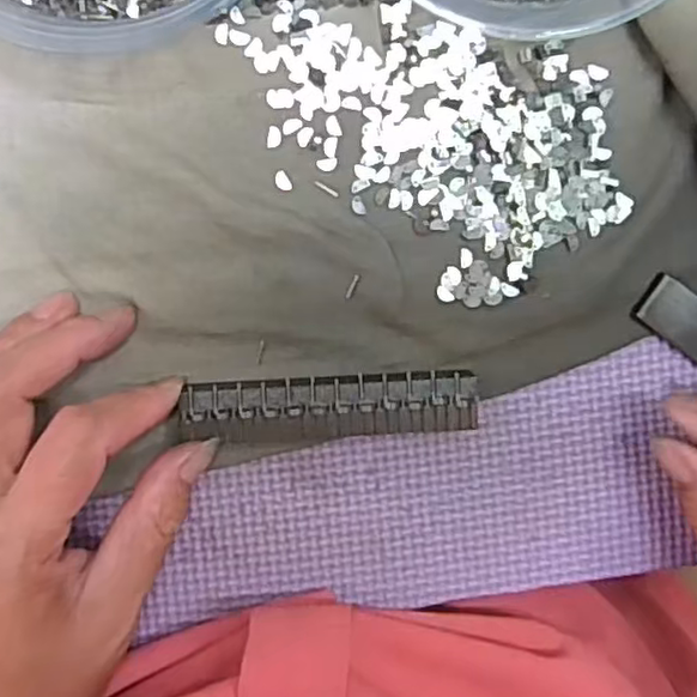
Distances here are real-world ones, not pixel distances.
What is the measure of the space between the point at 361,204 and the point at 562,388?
0.09m

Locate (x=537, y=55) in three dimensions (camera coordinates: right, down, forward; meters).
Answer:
(0.062, -0.097, 0.243)

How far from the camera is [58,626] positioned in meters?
0.22

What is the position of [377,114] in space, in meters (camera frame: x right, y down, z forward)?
(0.009, -0.078, 0.241)

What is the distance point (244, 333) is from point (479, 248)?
83 mm

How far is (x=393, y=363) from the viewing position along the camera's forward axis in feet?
0.85

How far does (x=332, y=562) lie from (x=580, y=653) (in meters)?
0.09

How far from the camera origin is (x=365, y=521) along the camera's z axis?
0.27 m

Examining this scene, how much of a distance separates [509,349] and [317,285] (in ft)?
0.22

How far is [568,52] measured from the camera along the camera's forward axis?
0.24m

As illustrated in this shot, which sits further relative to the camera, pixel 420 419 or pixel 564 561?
pixel 564 561

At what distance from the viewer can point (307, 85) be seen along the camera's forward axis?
0.780 ft

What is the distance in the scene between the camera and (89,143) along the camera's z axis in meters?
0.23

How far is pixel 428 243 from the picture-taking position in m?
0.25

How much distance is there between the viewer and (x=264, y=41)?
233mm

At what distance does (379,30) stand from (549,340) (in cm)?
11.8

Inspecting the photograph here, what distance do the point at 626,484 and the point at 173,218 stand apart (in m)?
0.18

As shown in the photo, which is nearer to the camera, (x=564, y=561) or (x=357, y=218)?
(x=357, y=218)

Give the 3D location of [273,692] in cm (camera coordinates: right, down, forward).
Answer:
(-2.3, 9.9, 24.2)

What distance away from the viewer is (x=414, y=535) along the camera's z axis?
278 millimetres

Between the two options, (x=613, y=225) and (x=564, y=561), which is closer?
(x=613, y=225)
